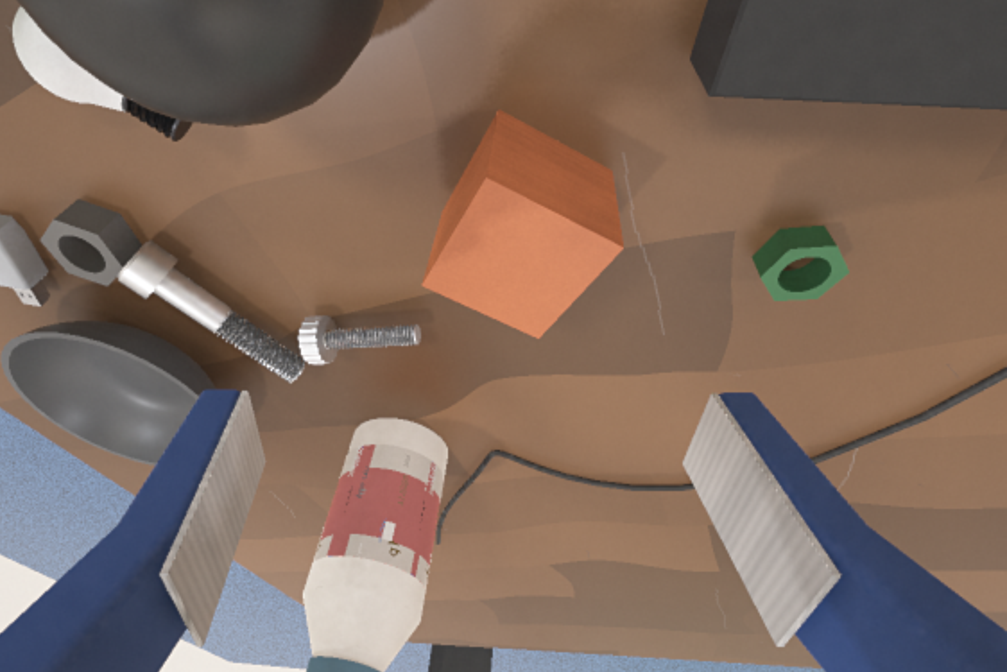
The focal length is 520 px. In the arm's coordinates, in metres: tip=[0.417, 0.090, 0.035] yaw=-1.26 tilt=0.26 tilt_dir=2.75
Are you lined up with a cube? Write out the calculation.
Cube: at (524, 228)
Spot straight below the gripper: (496, 280)
Gap right in the image: about 0.005 m
Gap up in the image: about 0.017 m
Image right, in the arm's axes = (cos(yaw), sin(yaw)) = (cos(-1.26), sin(-1.26)) = (0.306, -0.952)
Image up, in the arm's axes = (-sin(yaw), cos(yaw)) = (0.952, 0.306)
Move = gap right * image right + gap up * image up = 0.005 * (0.306, -0.952) + 0.017 * (0.952, 0.306) = (0.018, 0.000) m
New position = tip + move = (0.417, 0.090) + (0.018, 0.000) = (0.435, 0.090) m
Length of the move = sqrt(0.018^2 + 0.000^2) = 0.018 m
Lined up (within 0.02 m)? 0.018 < 0.02, so yes
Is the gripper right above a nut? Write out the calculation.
Nut: at (801, 276)
Spot straight below the gripper: (496, 280)
Gap right in the image: about 0.090 m
Gap up in the image: about -0.012 m
Image right, in the arm's axes = (cos(yaw), sin(yaw)) = (cos(-1.26), sin(-1.26)) = (0.306, -0.952)
Image up, in the arm's axes = (-sin(yaw), cos(yaw)) = (0.952, 0.306)
Move = gap right * image right + gap up * image up = 0.090 * (0.306, -0.952) + (-0.012) * (0.952, 0.306) = (0.016, -0.089) m
New position = tip + move = (0.417, 0.090) + (0.016, -0.089) = (0.433, 0.001) m
Length of the move = sqrt(0.016^2 + (-0.089)^2) = 0.090 m
Lined up (within 0.02 m)? 0.090 >= 0.02, so no
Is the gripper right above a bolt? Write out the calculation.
Bolt: at (327, 339)
Spot straight below the gripper: (496, 280)
Gap right in the image: about -0.062 m
Gap up in the image: about -0.059 m
Image right, in the arm's axes = (cos(yaw), sin(yaw)) = (cos(-1.26), sin(-1.26)) = (0.306, -0.952)
Image up, in the arm's axes = (-sin(yaw), cos(yaw)) = (0.952, 0.306)
Move = gap right * image right + gap up * image up = -0.062 * (0.306, -0.952) + (-0.059) * (0.952, 0.306) = (-0.075, 0.041) m
New position = tip + move = (0.417, 0.090) + (-0.075, 0.041) = (0.342, 0.131) m
Length of the move = sqrt((-0.075)^2 + 0.041^2) = 0.085 m
Lined up (within 0.02 m)? 0.085 >= 0.02, so no
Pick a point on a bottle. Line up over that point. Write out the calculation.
Bottle: at (371, 565)
Spot straight below the gripper: (496, 280)
Gap right in the image: about -0.034 m
Gap up in the image: about -0.123 m
Image right, in the arm's axes = (cos(yaw), sin(yaw)) = (cos(-1.26), sin(-1.26)) = (0.306, -0.952)
Image up, in the arm's axes = (-sin(yaw), cos(yaw)) = (0.952, 0.306)
Move = gap right * image right + gap up * image up = -0.034 * (0.306, -0.952) + (-0.123) * (0.952, 0.306) = (-0.128, -0.005) m
New position = tip + move = (0.417, 0.090) + (-0.128, -0.005) = (0.289, 0.085) m
Length of the move = sqrt((-0.128)^2 + (-0.005)^2) = 0.128 m
Lined up already (within 0.02 m)? 0.128 >= 0.02, so no
